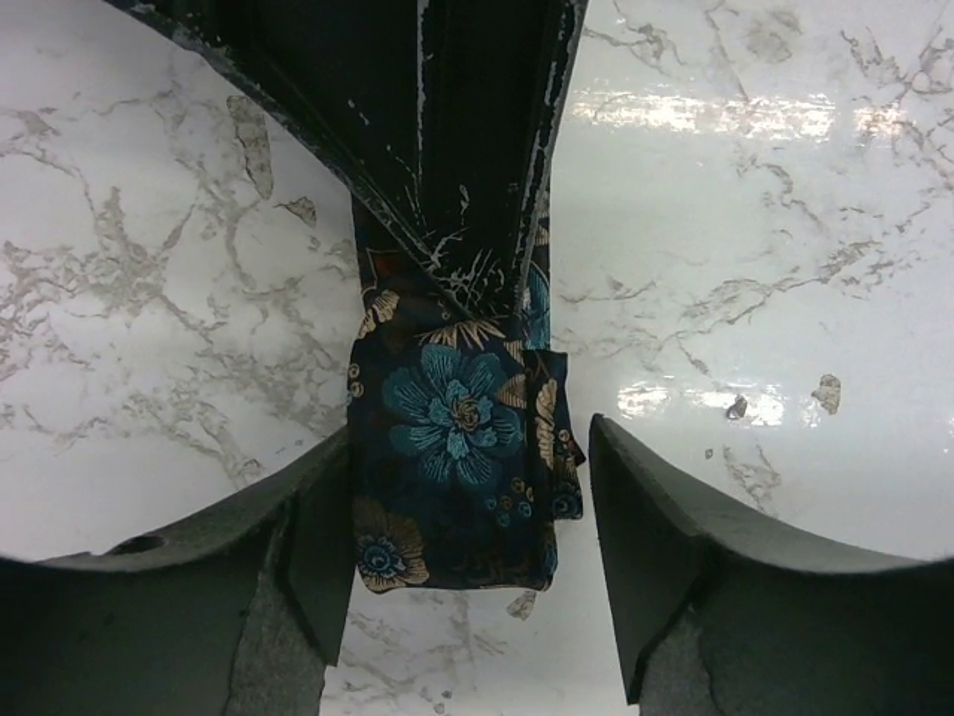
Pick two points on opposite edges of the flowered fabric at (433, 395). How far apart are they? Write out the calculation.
Actual size ≈ 4.9 cm
Opposite edges: (349, 397), (565, 393)
Size in the image = sqrt((565 - 349)^2 + (397 - 393)^2) = 216 px
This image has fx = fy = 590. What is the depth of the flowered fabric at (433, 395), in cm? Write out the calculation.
Distance from the camera = focal length * actual size / size in the image = 590 * 4.9 / 216 = 13.4 cm
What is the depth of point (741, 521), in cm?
8.3
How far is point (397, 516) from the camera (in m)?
0.128
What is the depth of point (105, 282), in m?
0.160
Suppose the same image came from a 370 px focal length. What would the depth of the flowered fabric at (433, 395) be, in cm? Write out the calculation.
Distance from the camera = focal length * actual size / size in the image = 370 * 4.9 / 216 = 8.4 cm
